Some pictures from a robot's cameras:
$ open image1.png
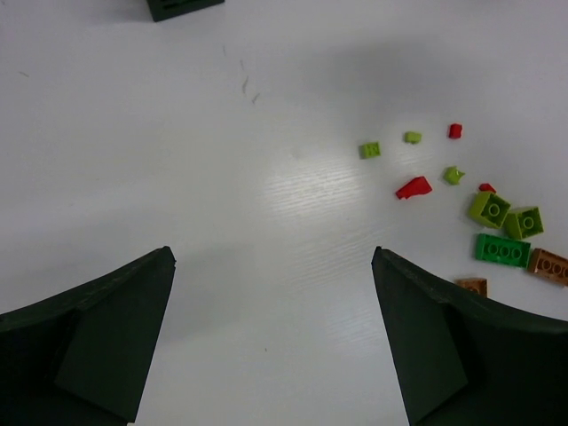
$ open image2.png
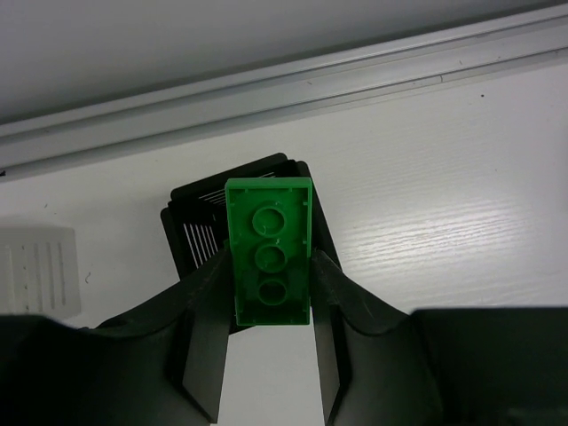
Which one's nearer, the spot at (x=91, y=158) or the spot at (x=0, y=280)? spot at (x=0, y=280)
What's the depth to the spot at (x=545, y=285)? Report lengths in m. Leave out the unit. 0.289
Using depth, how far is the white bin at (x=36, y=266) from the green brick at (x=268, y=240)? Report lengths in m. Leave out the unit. 0.211
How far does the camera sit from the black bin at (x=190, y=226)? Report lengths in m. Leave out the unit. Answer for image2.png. 0.220
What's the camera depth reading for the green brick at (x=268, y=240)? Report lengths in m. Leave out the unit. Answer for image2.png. 0.136
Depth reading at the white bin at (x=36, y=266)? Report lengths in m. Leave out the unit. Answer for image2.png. 0.250
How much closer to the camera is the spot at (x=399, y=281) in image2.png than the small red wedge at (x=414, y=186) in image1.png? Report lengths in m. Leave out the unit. 0.085
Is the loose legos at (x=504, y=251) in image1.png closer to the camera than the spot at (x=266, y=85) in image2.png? No
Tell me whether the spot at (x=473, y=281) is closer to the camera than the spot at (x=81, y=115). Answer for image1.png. No
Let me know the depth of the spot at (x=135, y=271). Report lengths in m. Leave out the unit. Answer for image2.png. 0.300
